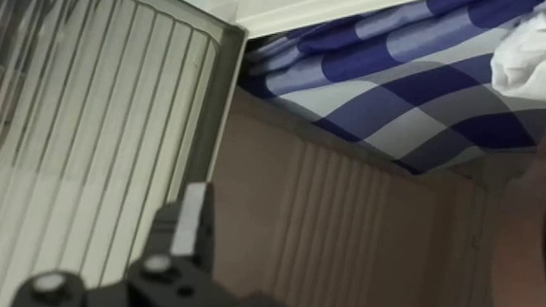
I need to know: is the spot at <382, 13> nearer the camera than the spot at <235, 115> is? (yes/no)
=> Yes.
What is the depth value of the spot at <486, 91>?
=> 33.4 centimeters.
Range to the spot at <319, 15>?
=> 27.2 centimeters.
what depth is the spot at <466, 82> at
=> 32.0 centimeters.
What's the z-distance of the spot at <184, 152> from the camera?
=> 33.1 centimeters.
Kindly provide the distance between the spot at <99, 5> and the spot at <382, 13>.
=> 13.8 centimeters.
